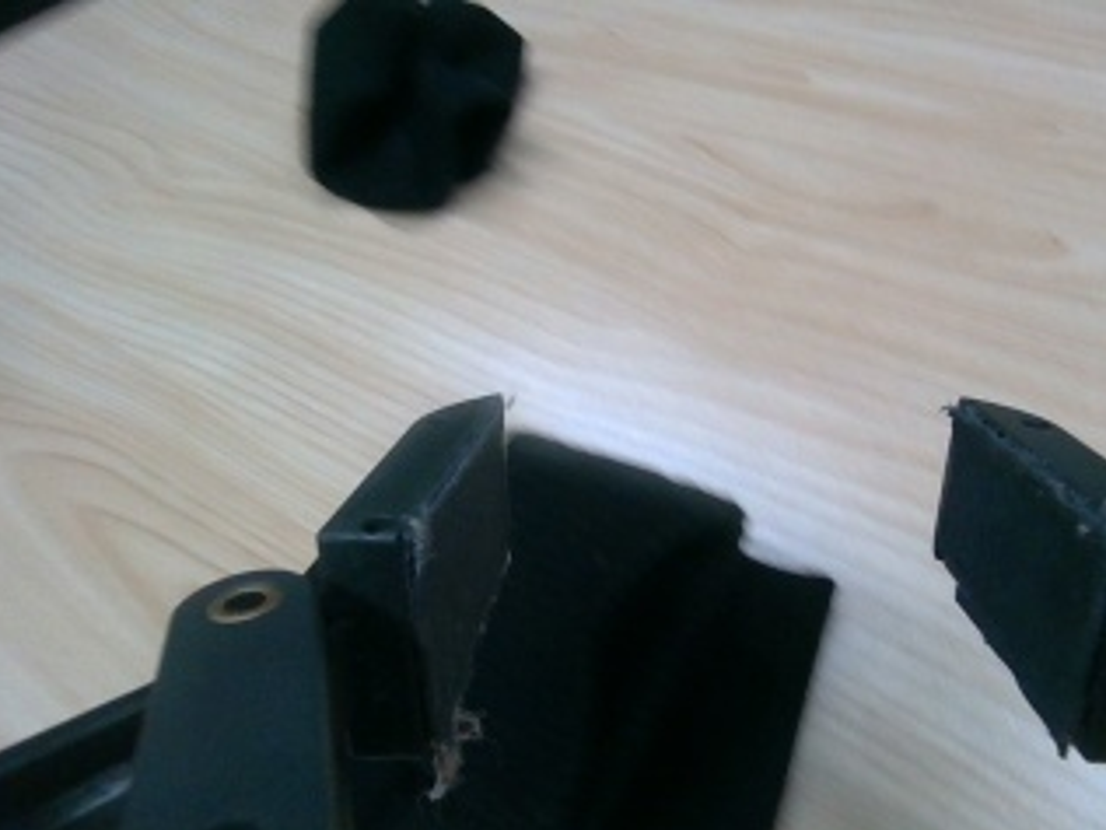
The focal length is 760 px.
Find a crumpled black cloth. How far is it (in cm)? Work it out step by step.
Pixel: (414, 103)
Edge pixels: (309, 106), (512, 106)
Apparent size = 512 − 309 = 203 px
Actual size ≈ 7.7 cm
Distance = focal length × actual size ÷ apparent size = 760 × 7.7 ÷ 203 = 28.8 cm
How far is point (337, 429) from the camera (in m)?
0.22
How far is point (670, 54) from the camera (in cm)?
33.6
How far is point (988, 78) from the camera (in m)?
0.30
